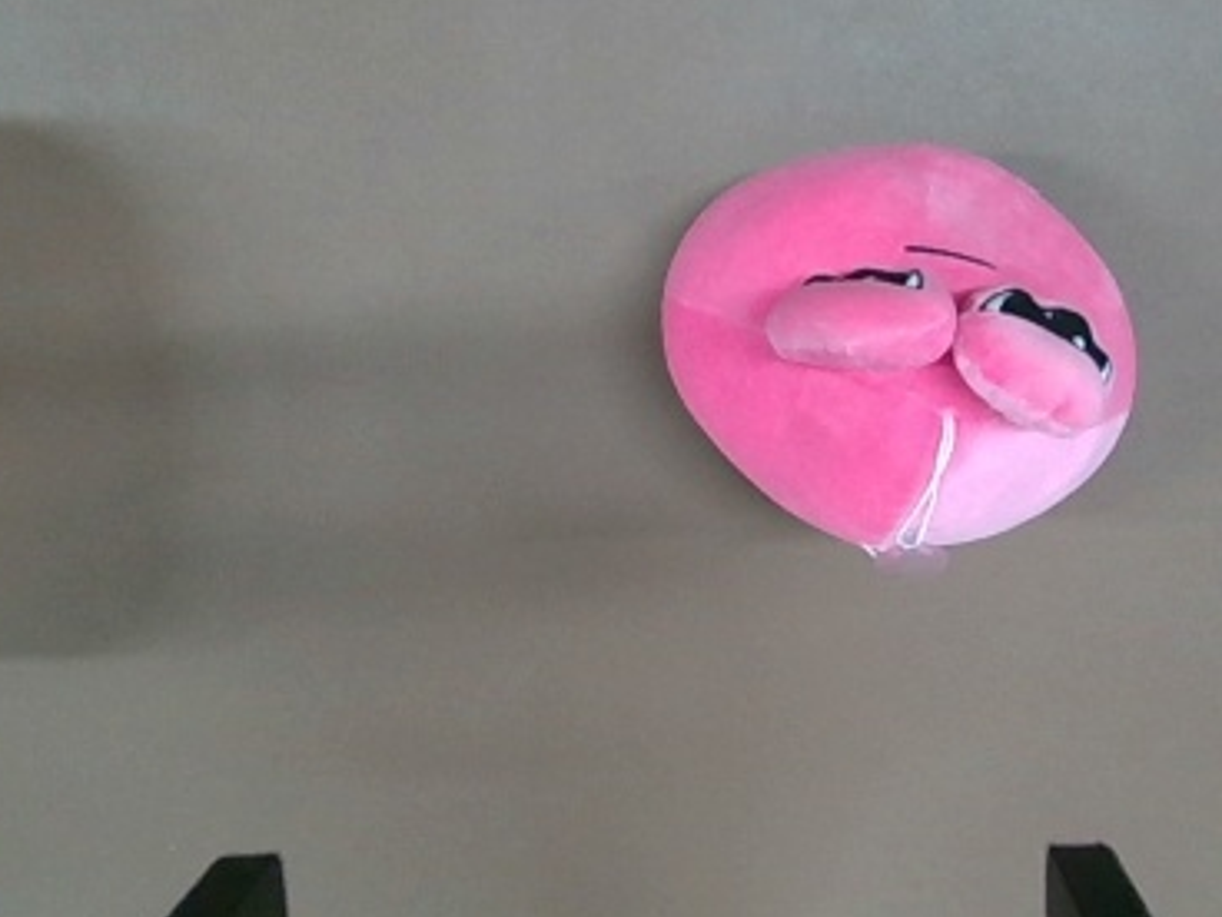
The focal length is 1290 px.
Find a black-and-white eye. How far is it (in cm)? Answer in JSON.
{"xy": [1007, 300], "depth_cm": 43.1}
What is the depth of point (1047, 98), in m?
0.561
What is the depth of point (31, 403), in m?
0.600
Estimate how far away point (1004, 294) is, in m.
0.433
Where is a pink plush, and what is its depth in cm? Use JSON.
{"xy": [898, 340], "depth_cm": 40.8}
